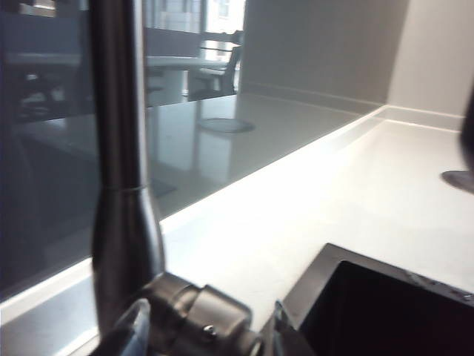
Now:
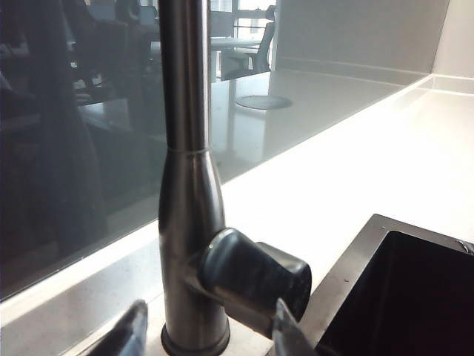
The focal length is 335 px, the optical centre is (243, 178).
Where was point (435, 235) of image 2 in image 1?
[383, 265]
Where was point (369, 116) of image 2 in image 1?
[327, 143]
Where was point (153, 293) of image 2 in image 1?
[91, 332]
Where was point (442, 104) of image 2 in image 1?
[396, 133]
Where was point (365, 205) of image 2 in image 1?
[319, 233]
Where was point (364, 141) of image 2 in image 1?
[322, 167]
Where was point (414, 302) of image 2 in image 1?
[364, 332]
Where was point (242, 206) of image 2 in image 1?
[196, 234]
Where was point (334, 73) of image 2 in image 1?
[292, 102]
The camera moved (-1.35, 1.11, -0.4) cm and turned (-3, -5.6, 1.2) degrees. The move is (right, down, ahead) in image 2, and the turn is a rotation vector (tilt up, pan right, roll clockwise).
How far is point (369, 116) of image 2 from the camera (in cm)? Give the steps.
Same point in image 1: (327, 143)
Lens distortion: small
With the camera's turn undone = (327, 143) rotated by (3, 5.6, -1.2) degrees = (363, 122)
Disparity in x = 363 - 369 = -6 px, too small to triangulate
Depth ≈ 67.9 cm
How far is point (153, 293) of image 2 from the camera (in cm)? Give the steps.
Same point in image 1: (91, 332)
Lens distortion: small
With the camera's turn undone = (91, 332) rotated by (3, 5.6, -1.2) degrees = (135, 309)
Disparity in x = 135 - 153 = -18 px
Pixels from centre = 135 - 243 = -108 px
Depth = (focal length * move right - pixels from centre * move ahead) / disparity = (335 * (-1.35) - (-108) * (-0.4)) / (-18) = (-452.25 - 43.2) / (-18) = -495.45 / (-18) = 27.5 cm
